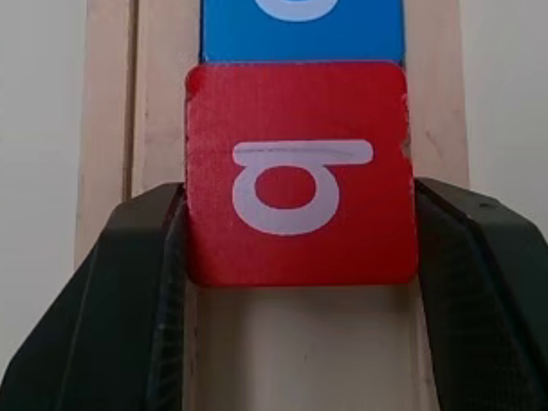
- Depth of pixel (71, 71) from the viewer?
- 111 millimeters.
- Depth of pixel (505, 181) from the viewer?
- 114 millimeters.
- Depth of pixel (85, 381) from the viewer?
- 62 millimeters.
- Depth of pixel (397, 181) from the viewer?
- 93 millimeters.
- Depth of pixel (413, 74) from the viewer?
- 109 millimeters.
